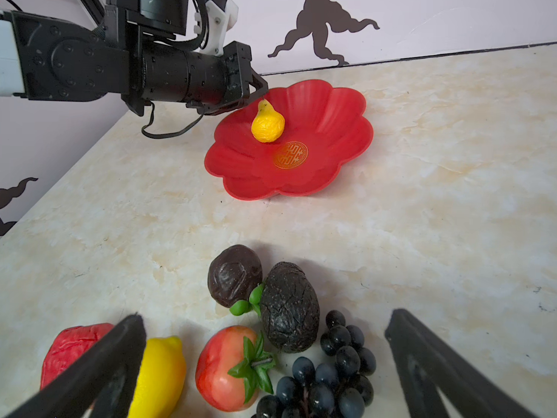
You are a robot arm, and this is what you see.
The span of the yellow pear seen at (267,124) from edge to edge is 51 mm.
In the comparison between the strawberry seen at (227,369) and the yellow pear seen at (267,124), the closer to the camera is the strawberry.
The camera is separated from the red flower-shaped fruit bowl seen at (329,129) by 421 mm.
